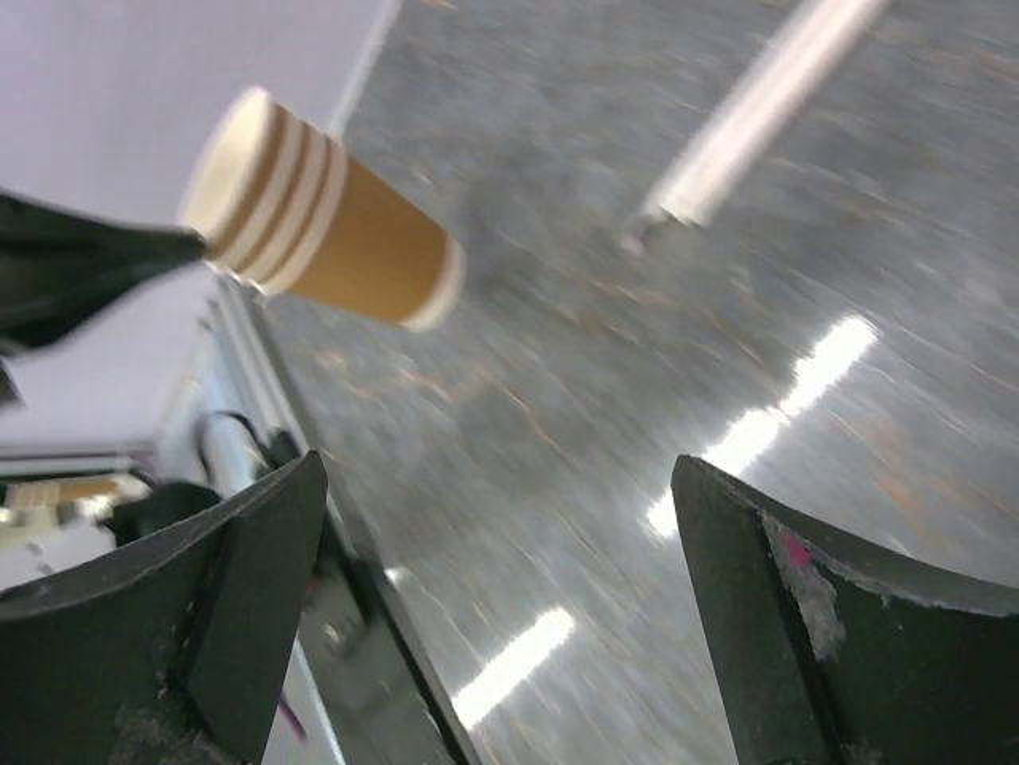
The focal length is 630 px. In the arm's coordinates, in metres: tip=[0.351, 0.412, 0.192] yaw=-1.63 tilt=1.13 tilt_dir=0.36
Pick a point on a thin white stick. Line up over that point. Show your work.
Thin white stick: pixel (822, 31)
Where the gripper would land: (758, 459)
Offset right in the image ≈ 0.042 m
Offset up in the image ≈ 0.184 m
Image right, in the arm's axes = (cos(yaw), sin(yaw)) = (cos(-1.63), sin(-1.63)) = (-0.059, -0.998)
Image up, in the arm's axes = (-sin(yaw), cos(yaw)) = (0.998, -0.059)
Move = offset right × image right + offset up × image up = 0.042 × (-0.059, -0.998) + 0.184 × (0.998, -0.059) = (0.181, -0.053) m
Goal = tip + move = (0.351, 0.412) + (0.181, -0.053) = (0.532, 0.359) m
Distance to move = √(0.181² + (-0.053)²) = 0.189 m
Lined up already (within 0.02 m)? 0.189 ≥ 0.02, so no
